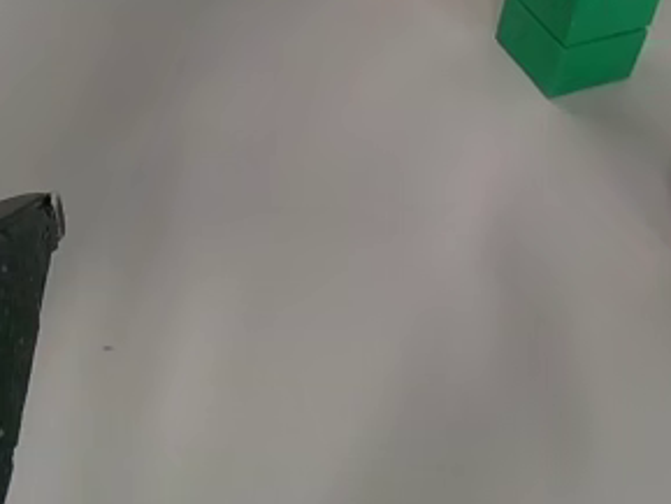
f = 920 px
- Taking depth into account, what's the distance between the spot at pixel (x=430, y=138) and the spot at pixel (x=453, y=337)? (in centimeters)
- ~6.5 centimetres
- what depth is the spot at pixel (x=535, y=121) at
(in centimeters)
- ~26.0 centimetres
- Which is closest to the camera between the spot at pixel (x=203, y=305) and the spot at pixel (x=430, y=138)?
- the spot at pixel (x=203, y=305)
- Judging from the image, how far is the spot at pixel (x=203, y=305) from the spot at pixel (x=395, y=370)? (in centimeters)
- ~4.6 centimetres
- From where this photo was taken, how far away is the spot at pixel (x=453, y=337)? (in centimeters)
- ~21.2 centimetres
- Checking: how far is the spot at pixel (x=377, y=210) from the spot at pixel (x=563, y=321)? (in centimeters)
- ~5.3 centimetres
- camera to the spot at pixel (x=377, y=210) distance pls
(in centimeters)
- ~23.4 centimetres
